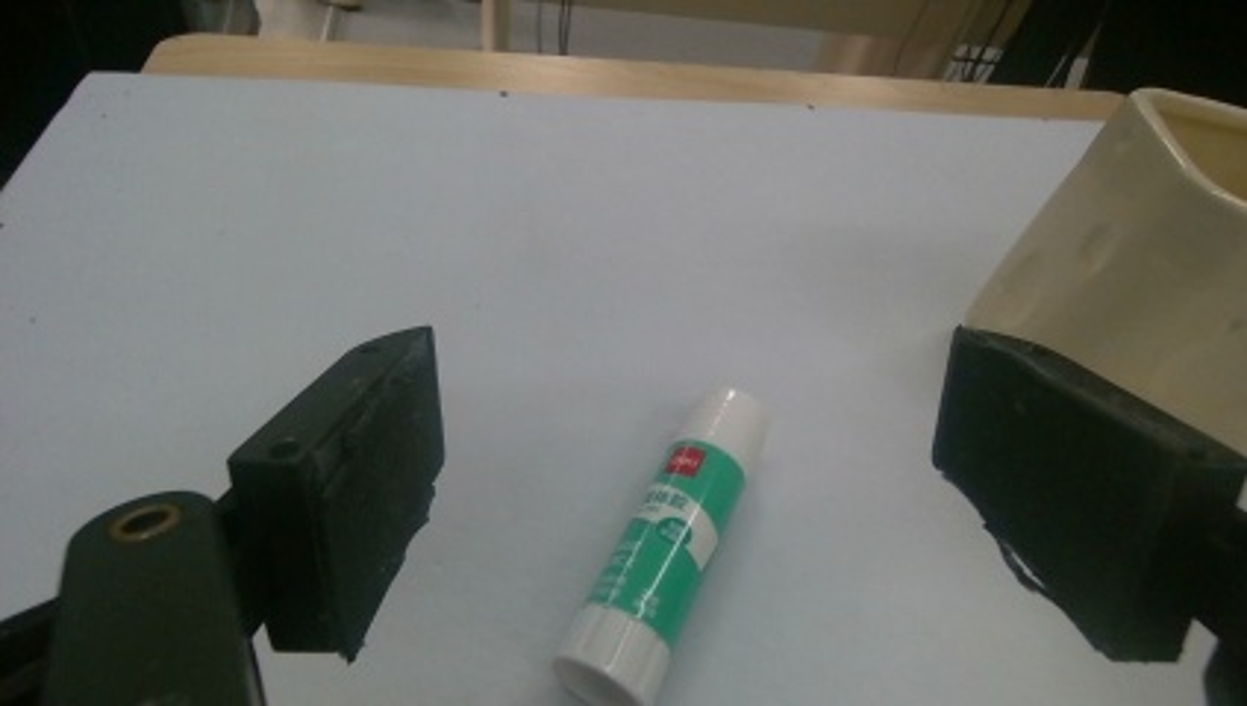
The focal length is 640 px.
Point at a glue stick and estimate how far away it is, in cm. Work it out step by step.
Location: (669, 536)
Opposite edges: (624, 531), (708, 567)
Size in pixels = sqrt((708 - 624)**2 + (567 - 531)**2) = 91 px
Actual size ~ 2.3 cm
Depth = focal length * actual size / size in pixels = 640 * 2.3 / 91 = 16.2 cm
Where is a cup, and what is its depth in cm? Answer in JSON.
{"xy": [1136, 239], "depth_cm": 18.0}
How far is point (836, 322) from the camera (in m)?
0.274
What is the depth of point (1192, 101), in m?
0.207
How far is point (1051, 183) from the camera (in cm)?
40.2
